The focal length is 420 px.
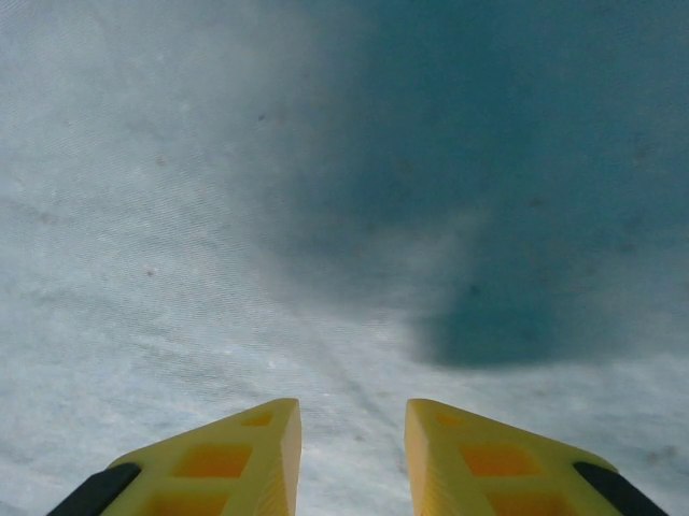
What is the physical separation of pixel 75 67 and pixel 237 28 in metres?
0.046

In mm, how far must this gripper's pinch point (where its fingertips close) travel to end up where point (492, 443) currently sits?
33

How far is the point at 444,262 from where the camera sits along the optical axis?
0.317 ft

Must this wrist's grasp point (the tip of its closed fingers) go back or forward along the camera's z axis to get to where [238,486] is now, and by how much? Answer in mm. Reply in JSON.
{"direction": "back", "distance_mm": 35}

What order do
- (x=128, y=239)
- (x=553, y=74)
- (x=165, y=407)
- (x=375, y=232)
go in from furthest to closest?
1. (x=165, y=407)
2. (x=128, y=239)
3. (x=375, y=232)
4. (x=553, y=74)

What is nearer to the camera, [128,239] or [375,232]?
[375,232]

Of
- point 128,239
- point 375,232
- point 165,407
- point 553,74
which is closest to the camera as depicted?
point 553,74

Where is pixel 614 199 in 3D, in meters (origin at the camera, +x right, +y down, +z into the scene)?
(0.052, -0.012, 0.081)

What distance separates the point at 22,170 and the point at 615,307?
6.29 inches

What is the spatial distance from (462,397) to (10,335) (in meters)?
0.169

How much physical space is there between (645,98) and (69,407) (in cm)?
21.4

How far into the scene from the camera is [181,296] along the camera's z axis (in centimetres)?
12.5

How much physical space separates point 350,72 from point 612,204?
0.189ft

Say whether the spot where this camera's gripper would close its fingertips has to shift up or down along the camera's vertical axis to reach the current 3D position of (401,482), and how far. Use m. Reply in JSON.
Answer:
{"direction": "down", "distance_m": 0.035}

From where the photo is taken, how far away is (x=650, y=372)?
9.4 centimetres

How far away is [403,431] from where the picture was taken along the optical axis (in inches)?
4.87

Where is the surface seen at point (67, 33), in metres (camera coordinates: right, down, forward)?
(-0.066, -0.054, 0.099)

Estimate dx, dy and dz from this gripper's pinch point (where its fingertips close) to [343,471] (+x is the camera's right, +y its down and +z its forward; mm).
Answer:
(-2, 35, 46)

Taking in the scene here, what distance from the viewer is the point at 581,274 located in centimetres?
8.9

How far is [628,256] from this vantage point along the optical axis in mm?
84

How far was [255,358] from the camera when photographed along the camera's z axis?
0.128 metres

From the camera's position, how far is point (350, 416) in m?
0.127

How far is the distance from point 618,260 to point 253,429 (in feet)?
0.259

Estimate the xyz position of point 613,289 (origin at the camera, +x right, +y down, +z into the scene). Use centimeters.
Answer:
(5.6, 0.6, 8.8)

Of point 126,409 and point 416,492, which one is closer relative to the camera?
point 416,492

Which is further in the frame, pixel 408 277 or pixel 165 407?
pixel 165 407

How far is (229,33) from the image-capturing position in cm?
8.8
